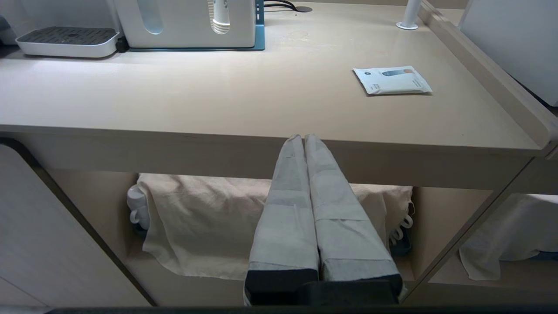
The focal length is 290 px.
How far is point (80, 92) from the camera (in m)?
0.50
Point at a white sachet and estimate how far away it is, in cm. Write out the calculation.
Position in the image: (399, 80)
Edges: (360, 81), (424, 79)
Size in the image = sqrt((424 - 360)^2 + (81 - 79)^2) = 64 px
Physical size ≈ 12.1 cm
Depth = focal length * physical size / size in the image = 290 * 12.1 / 64 = 54.8 cm
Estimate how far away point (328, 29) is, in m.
0.73
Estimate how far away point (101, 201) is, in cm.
66.5
